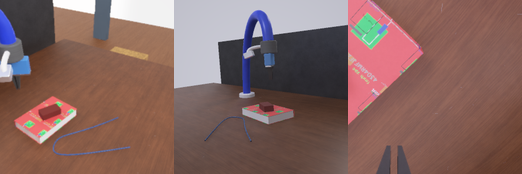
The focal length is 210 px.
- Do you think the surface at (479, 158) or the book near (353, 48) is closer to the camera? Answer in JSON.
- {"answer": "book near (353, 48)"}
- Where along the depth axis is the surface at (397, 131), counting from the camera (millimetres)? Answer in JSON.
- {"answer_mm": 271}
- What distance is the surface at (468, 57) from the camera at (millimetres)? Answer in JSON.
- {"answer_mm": 242}
- distance camera the surface at (359, 47)
Give it in millimetres. Answer in JSON.
- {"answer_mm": 191}
- Find the real distance, not the image one, between the surface at (468, 57) and the book near (353, 48). Give it in millimetres. Answer in JSON.
- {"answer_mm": 128}
